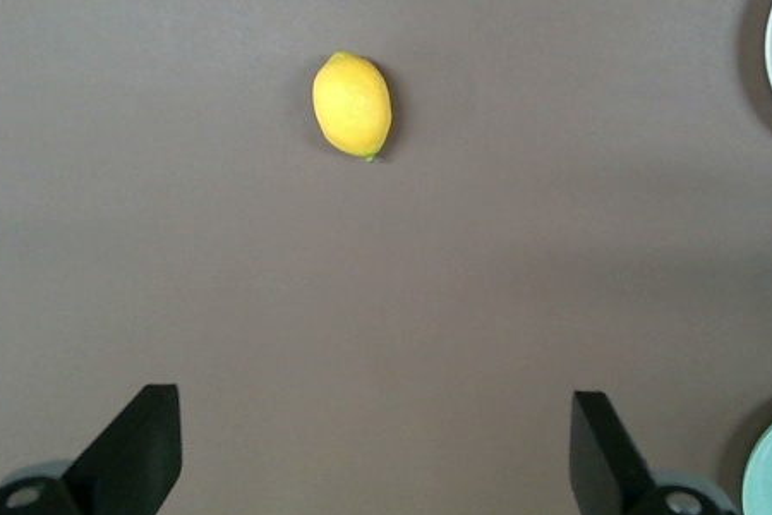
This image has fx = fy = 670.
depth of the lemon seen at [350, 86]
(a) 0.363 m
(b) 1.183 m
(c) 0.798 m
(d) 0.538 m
(d) 0.538 m

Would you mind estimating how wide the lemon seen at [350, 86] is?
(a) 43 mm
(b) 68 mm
(b) 68 mm

